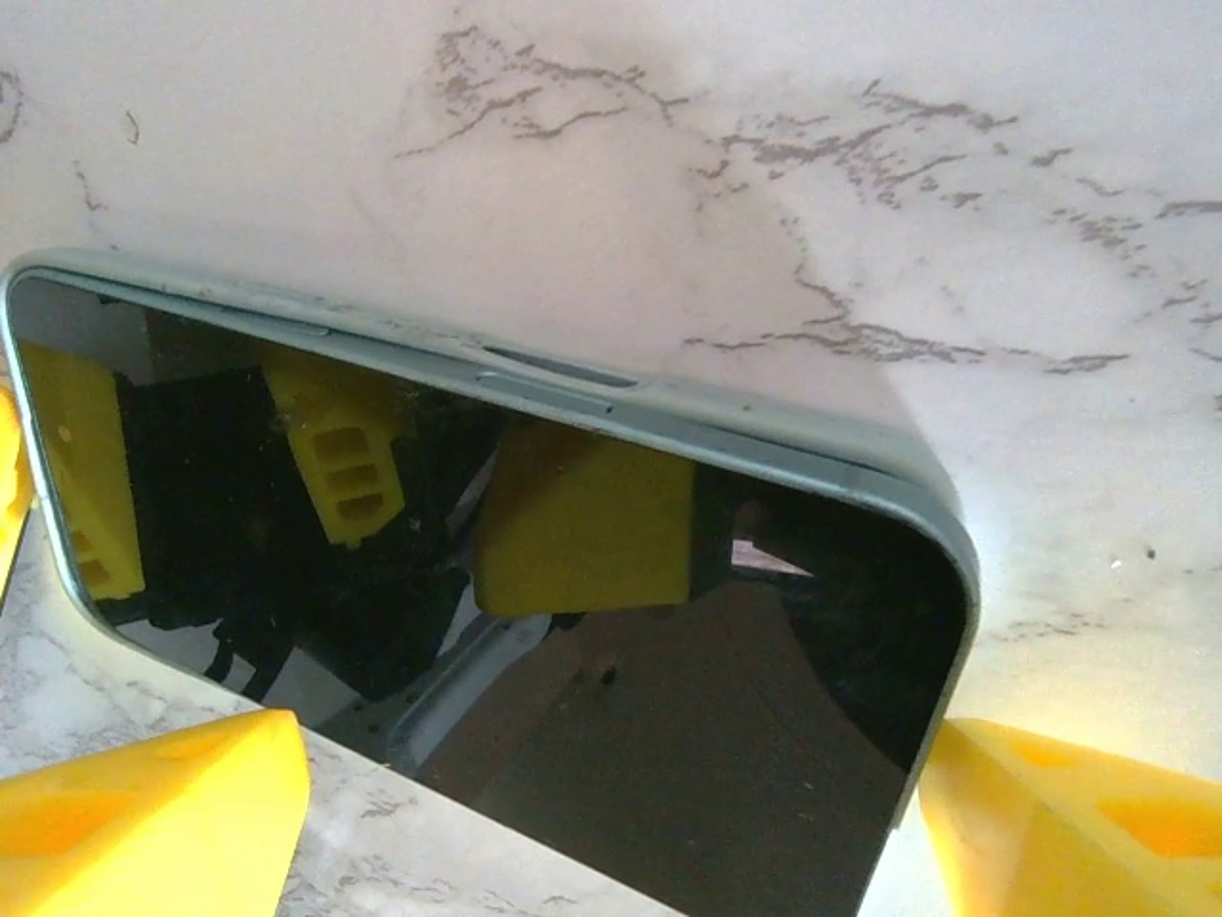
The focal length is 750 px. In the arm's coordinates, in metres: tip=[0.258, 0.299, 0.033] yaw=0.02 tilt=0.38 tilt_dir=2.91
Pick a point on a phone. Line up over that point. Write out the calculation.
Phone: pixel (655, 619)
Going straight down, the gripper lands at: (646, 700)
Gap right in the picture ~ 0.001 m
Gap up in the picture ~ 0.013 m
Picture right, in the arm's axes = (cos(yaw), sin(yaw)) = (cos(0.02), sin(0.02)) = (1.000, 0.020)
Picture up, in the arm's axes = (-sin(yaw), cos(yaw)) = (-0.020, 1.000)
Move = gap right * picture right + gap up * picture up = 0.001 * (1.000, 0.020) + 0.013 * (-0.020, 1.000) = (0.001, 0.013) m
New position = tip + move = (0.258, 0.299) + (0.001, 0.013) = (0.259, 0.312) m
Distance to move = sqrt(0.001**2 + 0.013**2) = 0.013 m
Lined up already (within 0.02 m)? 0.013 < 0.02, so yes
